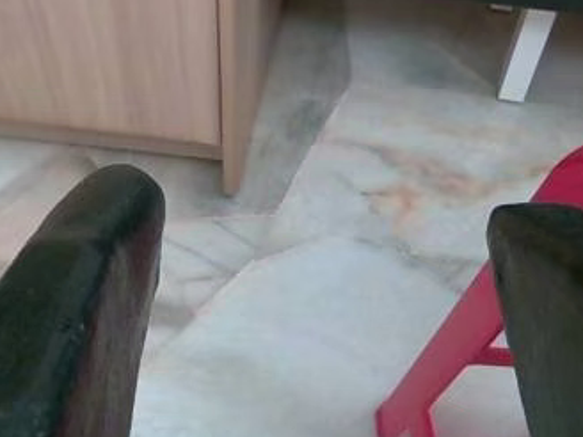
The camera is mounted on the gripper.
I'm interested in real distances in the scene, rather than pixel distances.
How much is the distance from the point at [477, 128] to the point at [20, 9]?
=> 24.7 in
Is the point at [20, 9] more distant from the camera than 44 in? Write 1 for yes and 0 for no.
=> 0
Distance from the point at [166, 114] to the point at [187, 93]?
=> 1.7 in
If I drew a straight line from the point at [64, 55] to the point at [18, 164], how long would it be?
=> 8.4 in
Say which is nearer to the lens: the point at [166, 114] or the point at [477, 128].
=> The point at [166, 114]
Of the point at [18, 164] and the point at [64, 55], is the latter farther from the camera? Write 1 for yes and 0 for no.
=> 0
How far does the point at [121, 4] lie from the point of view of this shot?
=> 27.6 in
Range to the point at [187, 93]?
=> 30.8 in
